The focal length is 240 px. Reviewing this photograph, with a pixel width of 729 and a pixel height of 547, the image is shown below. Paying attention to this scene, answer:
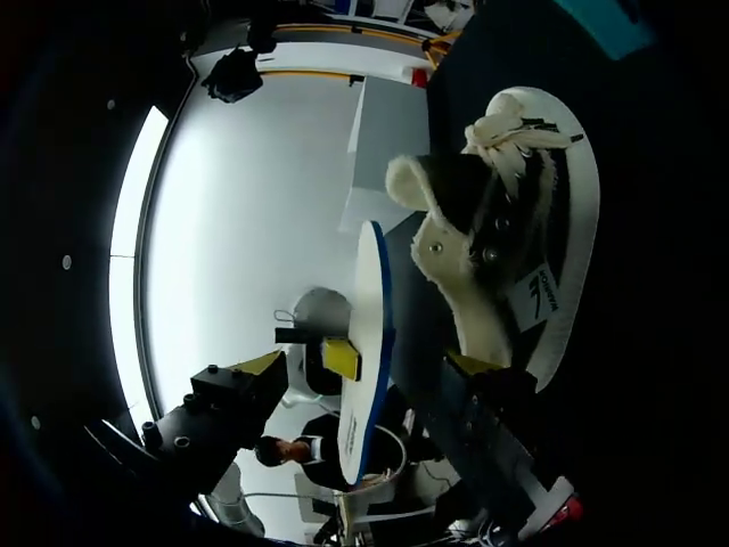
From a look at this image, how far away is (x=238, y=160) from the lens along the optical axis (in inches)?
59.26

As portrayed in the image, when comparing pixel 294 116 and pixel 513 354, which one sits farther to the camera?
pixel 294 116

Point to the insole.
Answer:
[369, 341]

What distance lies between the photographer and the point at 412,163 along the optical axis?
117mm

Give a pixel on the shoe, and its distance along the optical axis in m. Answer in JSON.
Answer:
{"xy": [506, 263], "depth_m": 0.116}

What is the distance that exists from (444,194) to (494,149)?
2.03 inches

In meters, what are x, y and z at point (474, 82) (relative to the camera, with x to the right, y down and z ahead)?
(0.156, -0.270, 0.241)

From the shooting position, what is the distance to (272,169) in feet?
5.07

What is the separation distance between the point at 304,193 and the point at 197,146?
1.11 metres

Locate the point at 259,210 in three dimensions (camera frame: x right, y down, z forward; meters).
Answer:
(-0.751, -0.425, 1.547)

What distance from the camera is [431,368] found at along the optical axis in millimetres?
346

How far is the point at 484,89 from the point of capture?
0.725 ft

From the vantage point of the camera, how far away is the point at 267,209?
61.25 inches

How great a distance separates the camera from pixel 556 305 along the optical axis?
0.366 feet

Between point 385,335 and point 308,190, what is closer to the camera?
point 385,335

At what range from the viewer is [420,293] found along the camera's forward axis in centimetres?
42.2

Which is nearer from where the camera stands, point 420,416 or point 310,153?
point 420,416

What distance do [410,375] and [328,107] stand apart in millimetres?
1904

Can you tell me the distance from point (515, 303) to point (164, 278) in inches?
85.13
